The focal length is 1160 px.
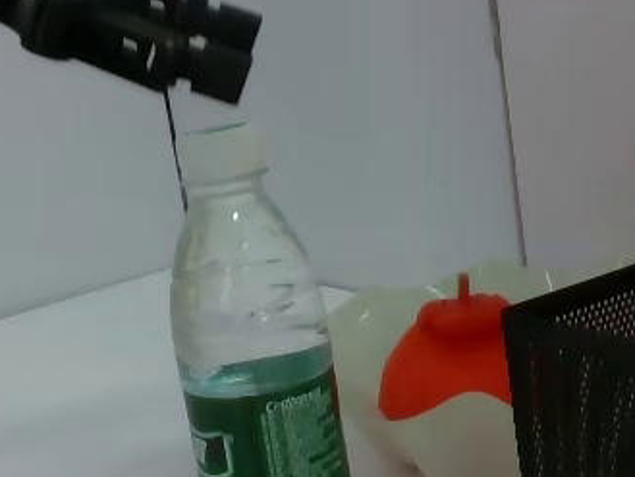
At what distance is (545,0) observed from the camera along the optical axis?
650 millimetres

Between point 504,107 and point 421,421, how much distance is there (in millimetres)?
281

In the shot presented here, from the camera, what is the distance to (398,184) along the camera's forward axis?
31.19 inches

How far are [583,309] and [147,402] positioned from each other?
0.34 m

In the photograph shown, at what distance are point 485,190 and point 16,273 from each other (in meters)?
0.42

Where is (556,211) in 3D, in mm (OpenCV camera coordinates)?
(137, -16, 684)

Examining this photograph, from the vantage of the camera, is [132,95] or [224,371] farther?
[132,95]

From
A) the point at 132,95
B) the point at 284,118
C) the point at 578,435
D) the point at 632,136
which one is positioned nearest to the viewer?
the point at 578,435

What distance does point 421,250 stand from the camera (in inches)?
31.13

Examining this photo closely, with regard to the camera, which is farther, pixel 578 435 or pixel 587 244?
pixel 587 244

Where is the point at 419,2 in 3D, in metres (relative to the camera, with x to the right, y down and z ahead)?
(0.063, -0.146, 0.730)

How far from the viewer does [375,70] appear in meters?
0.78

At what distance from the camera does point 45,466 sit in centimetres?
61.1

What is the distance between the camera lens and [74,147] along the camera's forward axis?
3.175ft

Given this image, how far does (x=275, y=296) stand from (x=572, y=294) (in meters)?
0.10

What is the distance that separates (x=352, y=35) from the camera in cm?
79.1

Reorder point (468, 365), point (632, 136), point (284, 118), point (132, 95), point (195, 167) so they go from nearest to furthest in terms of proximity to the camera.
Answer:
point (195, 167) → point (468, 365) → point (632, 136) → point (284, 118) → point (132, 95)

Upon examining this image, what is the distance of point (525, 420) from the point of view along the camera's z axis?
0.39 metres

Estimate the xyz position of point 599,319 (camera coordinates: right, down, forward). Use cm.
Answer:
(9.6, 2.8, 41.2)

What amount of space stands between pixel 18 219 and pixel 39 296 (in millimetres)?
68

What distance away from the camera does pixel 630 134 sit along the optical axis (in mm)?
627

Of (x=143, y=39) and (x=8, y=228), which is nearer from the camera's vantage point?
(x=143, y=39)

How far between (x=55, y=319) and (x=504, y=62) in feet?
1.38
